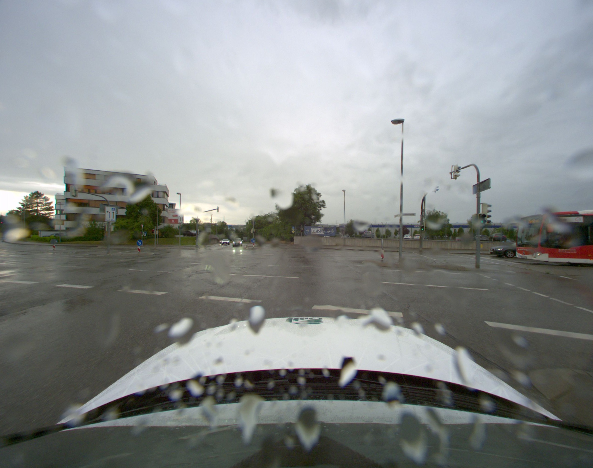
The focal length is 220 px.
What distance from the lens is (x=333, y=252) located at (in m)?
21.4

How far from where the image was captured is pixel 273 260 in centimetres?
1465

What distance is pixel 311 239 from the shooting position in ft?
122

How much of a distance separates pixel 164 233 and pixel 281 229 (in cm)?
2751

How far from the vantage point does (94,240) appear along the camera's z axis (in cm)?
4750

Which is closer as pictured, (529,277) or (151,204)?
(529,277)

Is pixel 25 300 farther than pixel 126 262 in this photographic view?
No

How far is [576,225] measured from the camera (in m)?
11.6

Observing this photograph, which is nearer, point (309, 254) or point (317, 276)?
point (317, 276)

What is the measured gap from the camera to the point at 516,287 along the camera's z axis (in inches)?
261

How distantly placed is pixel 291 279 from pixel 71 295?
629 cm

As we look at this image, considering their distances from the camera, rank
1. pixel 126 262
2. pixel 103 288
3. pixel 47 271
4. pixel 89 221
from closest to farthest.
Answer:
pixel 103 288, pixel 47 271, pixel 126 262, pixel 89 221

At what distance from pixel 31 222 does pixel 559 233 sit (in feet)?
388

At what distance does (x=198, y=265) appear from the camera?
40.7ft

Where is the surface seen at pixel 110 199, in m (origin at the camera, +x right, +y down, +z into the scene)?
(-43.33, -7.81, 53.04)

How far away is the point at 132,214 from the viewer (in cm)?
4716

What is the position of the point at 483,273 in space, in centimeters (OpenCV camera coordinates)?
(771, 163, 906)

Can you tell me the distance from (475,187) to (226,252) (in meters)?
20.6

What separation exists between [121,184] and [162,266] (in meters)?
55.4

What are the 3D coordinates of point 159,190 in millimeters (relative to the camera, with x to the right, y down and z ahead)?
(-34562, -10744, 57348)

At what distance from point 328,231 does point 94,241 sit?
48321mm

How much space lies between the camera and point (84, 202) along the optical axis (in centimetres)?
5129

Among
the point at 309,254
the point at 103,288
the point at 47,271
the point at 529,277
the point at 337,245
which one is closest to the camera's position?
the point at 103,288
